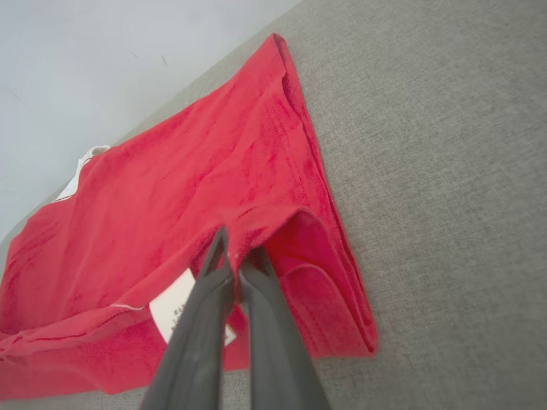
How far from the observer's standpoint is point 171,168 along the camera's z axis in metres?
0.246

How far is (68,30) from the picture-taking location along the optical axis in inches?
16.84

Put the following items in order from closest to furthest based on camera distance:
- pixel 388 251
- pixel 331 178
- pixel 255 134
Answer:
pixel 388 251
pixel 331 178
pixel 255 134

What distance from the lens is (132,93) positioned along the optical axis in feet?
1.700

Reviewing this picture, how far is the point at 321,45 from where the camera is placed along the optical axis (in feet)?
0.760

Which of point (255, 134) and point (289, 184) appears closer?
point (289, 184)

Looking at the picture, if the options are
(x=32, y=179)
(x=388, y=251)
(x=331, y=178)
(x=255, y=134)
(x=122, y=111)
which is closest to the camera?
(x=388, y=251)

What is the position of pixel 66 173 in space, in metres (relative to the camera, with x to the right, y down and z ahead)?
(-0.507, -0.078, 0.641)

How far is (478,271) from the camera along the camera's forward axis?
110 millimetres

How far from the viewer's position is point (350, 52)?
20.8cm

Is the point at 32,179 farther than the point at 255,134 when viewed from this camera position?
Yes

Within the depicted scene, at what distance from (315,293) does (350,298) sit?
0.015 metres

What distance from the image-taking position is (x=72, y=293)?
23.6 centimetres

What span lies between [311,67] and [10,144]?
2.299 feet

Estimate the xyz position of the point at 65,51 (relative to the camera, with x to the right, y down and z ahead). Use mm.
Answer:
(-350, -261, 449)

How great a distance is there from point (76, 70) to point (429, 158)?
0.582 meters

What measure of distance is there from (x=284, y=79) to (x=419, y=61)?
91mm

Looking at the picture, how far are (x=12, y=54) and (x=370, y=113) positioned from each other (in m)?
0.603

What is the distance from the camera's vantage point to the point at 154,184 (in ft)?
0.818

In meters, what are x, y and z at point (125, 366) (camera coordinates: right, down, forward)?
(-0.098, 0.107, 0.168)

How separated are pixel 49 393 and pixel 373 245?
0.285 m

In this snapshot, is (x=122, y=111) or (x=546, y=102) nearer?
(x=546, y=102)

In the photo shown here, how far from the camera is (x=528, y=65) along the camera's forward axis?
0.140 meters
